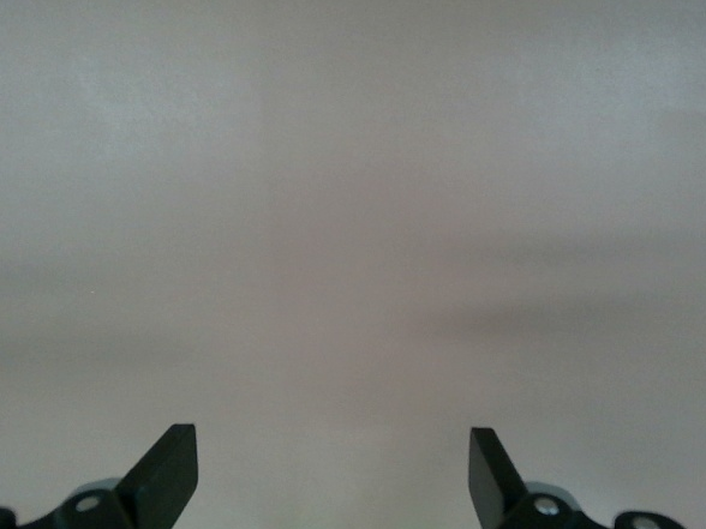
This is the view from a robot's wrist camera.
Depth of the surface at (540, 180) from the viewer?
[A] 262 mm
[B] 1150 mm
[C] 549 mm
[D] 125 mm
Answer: [C] 549 mm
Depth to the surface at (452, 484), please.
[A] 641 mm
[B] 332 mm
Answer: [A] 641 mm
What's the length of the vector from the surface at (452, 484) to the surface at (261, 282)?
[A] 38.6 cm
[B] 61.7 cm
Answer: [A] 38.6 cm
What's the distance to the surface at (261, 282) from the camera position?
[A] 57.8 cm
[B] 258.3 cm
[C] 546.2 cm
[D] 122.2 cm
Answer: [A] 57.8 cm
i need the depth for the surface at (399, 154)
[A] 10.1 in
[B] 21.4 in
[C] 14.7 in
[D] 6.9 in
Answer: [B] 21.4 in
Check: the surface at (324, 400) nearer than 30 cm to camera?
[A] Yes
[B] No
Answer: [B] No
